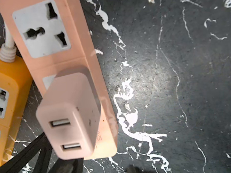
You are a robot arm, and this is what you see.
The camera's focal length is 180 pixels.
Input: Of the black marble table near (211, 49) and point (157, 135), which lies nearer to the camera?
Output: The black marble table near (211, 49) sits closer.
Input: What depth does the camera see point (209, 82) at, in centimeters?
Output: 17.3 cm or so.
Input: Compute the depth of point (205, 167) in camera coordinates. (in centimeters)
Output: Approximately 23.0 cm.
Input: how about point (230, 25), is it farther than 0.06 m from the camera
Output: Yes.
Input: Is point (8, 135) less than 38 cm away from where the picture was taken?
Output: Yes.
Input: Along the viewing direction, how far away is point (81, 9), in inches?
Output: It's 5.3 in away.
